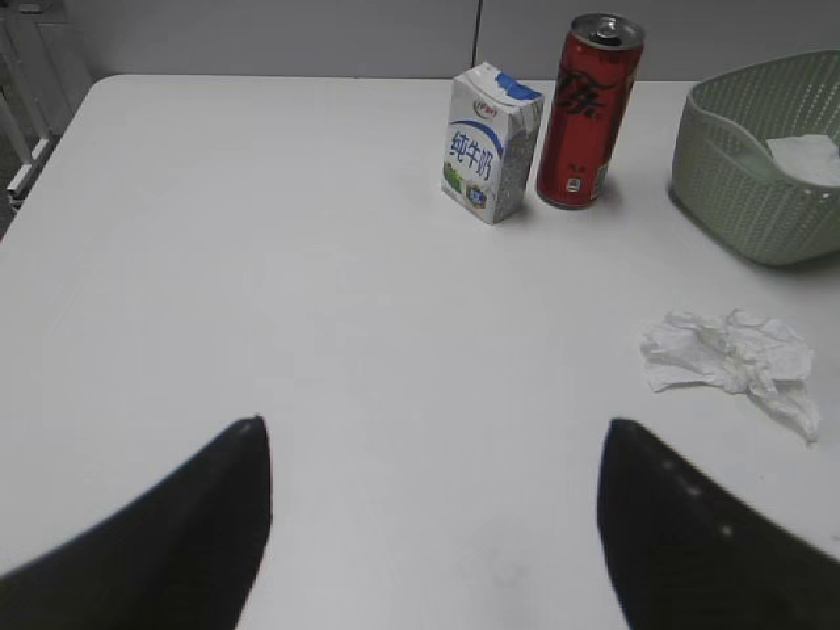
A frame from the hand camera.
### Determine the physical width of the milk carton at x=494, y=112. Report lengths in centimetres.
7

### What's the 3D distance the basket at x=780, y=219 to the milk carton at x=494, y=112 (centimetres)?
21

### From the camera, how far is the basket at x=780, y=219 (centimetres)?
45

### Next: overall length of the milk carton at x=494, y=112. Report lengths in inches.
4

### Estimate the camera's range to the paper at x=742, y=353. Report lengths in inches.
17

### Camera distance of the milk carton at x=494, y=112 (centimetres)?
45

